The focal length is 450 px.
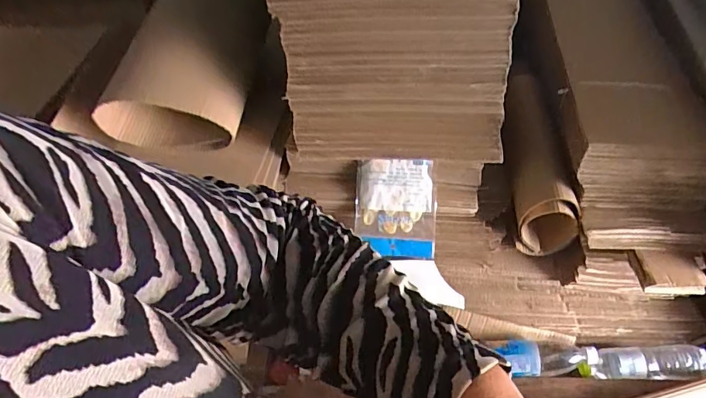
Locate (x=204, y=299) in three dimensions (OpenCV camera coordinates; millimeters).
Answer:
(-83, 57, 266)

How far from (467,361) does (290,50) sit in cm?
51.9

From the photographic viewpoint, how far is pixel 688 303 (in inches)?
30.27

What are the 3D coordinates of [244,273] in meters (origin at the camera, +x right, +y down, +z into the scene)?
(-0.065, 0.046, 0.283)

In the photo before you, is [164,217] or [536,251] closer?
[164,217]

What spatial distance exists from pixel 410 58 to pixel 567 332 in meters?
0.587

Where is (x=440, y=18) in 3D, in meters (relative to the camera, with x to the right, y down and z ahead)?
(0.113, -0.228, 0.571)

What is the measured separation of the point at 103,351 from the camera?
18.1cm

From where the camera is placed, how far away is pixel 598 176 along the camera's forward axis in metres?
0.638

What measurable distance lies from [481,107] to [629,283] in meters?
0.402

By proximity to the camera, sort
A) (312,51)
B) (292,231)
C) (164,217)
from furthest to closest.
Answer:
(312,51)
(292,231)
(164,217)

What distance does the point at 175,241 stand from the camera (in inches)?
9.60

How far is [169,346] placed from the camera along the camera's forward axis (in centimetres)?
20.6

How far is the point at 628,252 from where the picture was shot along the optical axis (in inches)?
27.37

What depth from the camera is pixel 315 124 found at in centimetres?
70.8

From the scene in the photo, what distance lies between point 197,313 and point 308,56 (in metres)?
0.449

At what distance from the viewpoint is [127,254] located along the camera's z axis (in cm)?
22.2

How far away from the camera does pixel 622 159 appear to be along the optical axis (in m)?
0.614

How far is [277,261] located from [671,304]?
0.800 meters

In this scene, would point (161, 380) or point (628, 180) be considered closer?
point (161, 380)

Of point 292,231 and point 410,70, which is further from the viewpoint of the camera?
point 410,70

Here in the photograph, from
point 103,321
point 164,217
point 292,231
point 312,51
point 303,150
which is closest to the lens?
point 103,321

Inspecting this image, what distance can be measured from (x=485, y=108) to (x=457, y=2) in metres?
0.174
